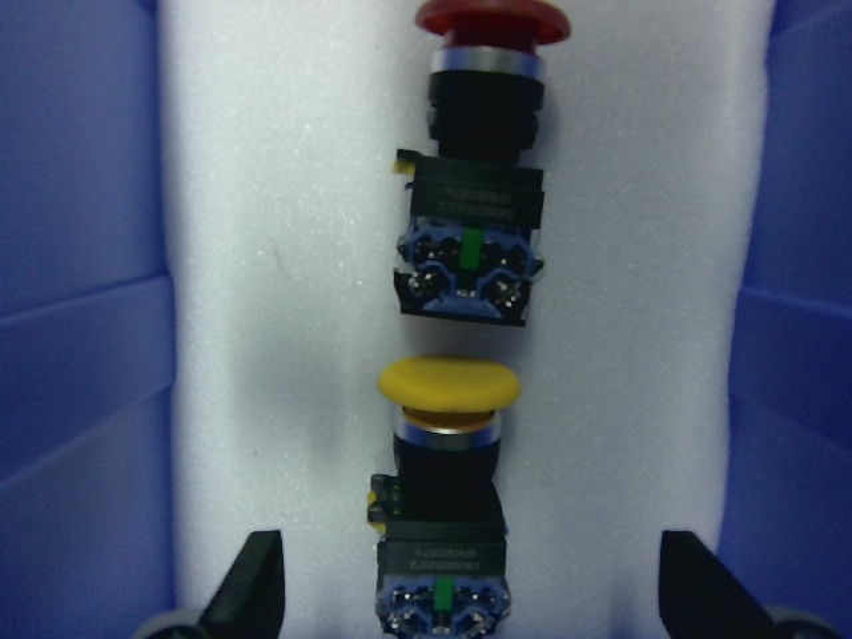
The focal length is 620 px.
Up or down in the image to point at the blue plastic bin at <87, 309>?

up

Is the yellow button at <427, 382> less than 9 cm away from the gripper tips or not? Yes or no?

yes

Find the depth of the blue plastic bin at <87, 309>. Give it in centimetres.

15.2 cm

Relative to the hand, does the blue plastic bin at <87, 309> fall on the left or right?

left

